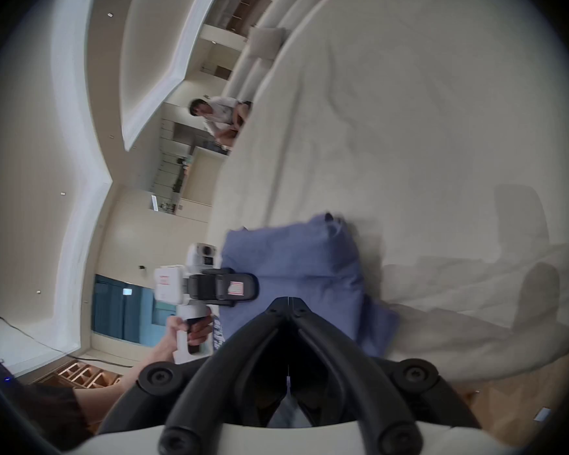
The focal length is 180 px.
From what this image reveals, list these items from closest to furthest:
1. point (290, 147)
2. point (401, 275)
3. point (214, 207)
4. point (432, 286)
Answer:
1. point (432, 286)
2. point (401, 275)
3. point (290, 147)
4. point (214, 207)

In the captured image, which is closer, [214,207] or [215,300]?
[215,300]

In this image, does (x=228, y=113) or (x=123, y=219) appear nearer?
(x=228, y=113)

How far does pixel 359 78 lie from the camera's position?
195 mm

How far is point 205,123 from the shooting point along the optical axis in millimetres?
2040

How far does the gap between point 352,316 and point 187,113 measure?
5882mm

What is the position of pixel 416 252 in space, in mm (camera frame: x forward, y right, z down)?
(125, 107, 21)

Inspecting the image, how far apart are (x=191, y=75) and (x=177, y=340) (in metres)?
7.495

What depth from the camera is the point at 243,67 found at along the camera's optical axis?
177.8 centimetres

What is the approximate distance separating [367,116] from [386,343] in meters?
0.243

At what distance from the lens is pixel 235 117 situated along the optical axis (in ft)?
6.322

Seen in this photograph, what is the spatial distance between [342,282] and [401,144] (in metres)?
0.145

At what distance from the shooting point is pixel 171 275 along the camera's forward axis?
0.256 m

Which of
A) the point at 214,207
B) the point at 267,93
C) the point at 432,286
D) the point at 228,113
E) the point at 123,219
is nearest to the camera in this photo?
the point at 432,286

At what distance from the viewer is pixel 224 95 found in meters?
2.145

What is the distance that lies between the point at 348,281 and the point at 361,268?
2.0cm

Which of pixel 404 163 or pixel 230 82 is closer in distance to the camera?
pixel 404 163

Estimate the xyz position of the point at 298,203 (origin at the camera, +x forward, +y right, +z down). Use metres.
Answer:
(0.289, 0.022, -0.037)

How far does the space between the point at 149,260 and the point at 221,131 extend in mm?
2620

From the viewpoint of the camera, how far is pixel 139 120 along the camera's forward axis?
2912 mm

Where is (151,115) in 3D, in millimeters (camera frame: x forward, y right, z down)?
(3154, -3234, -2662)

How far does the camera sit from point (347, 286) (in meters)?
0.157

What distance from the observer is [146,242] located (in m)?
2.892
